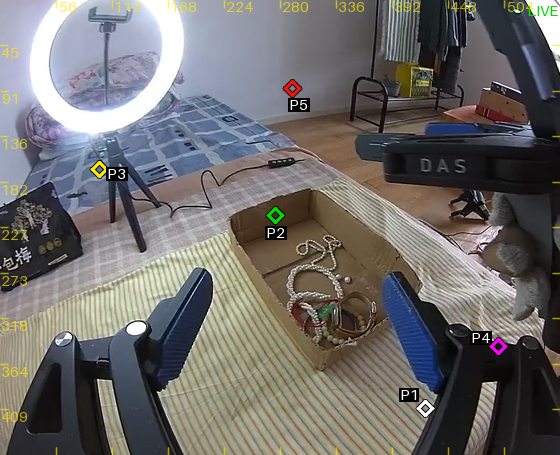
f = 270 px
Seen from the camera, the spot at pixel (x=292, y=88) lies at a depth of 181.4 cm.
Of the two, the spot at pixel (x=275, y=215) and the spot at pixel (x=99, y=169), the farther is the spot at pixel (x=99, y=169).
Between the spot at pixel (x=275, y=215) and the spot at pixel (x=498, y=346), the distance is 41.0 cm.
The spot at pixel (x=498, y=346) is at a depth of 6.4 cm.
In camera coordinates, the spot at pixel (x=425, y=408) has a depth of 23.3 cm.
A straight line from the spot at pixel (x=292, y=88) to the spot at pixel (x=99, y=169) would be 152.7 cm long.
